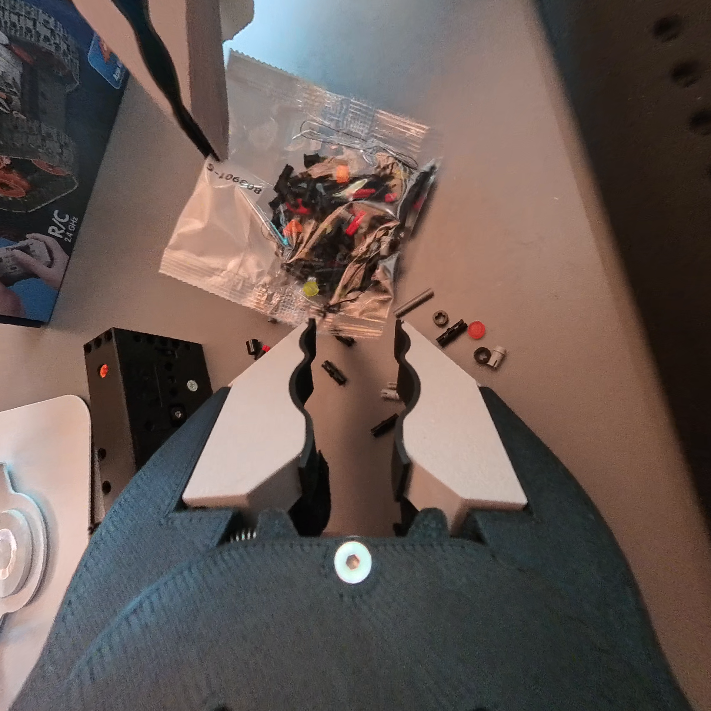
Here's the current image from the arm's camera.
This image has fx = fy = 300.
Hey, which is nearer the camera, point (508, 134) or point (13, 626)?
Point (508, 134)
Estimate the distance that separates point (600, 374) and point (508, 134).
12.7 cm
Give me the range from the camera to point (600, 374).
12.8 cm
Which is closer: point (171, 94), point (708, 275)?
Point (708, 275)
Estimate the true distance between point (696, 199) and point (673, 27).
7.3 cm
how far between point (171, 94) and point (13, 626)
38.3 cm
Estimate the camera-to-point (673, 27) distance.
11.8 cm
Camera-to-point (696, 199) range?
10.9 cm
